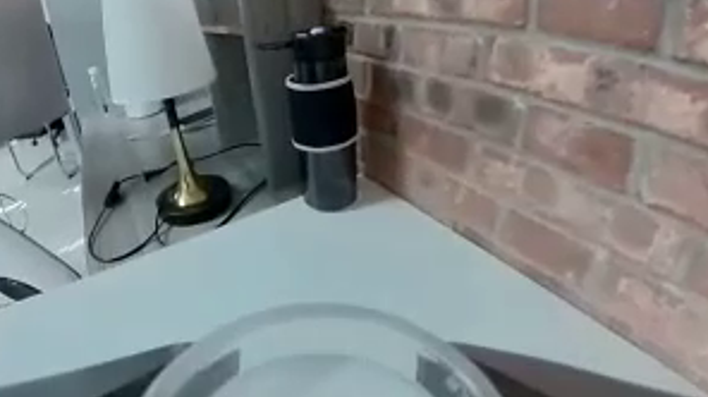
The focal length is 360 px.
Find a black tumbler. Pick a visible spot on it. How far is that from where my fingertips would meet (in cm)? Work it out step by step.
Where the fingertips would meet: at (298, 342), depth: about 10.7 cm
Black tumbler: at (321, 87), depth: about 43.4 cm
Ahead = object depth - fingertip depth = 43.4 - 10.7 = 32.7 cm
Right of the fingertips: about 0.8 cm
Down from the fingertips: about -15.7 cm
Straight-line distance = sqrt(ahead^2 + right^2 + down^2) = sqrt(32.7^2 + 0.8^2 + (-15.7)^2) = 36.3 cm
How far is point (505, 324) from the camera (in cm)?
32.6
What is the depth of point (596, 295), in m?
0.300
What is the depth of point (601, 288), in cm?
29.4
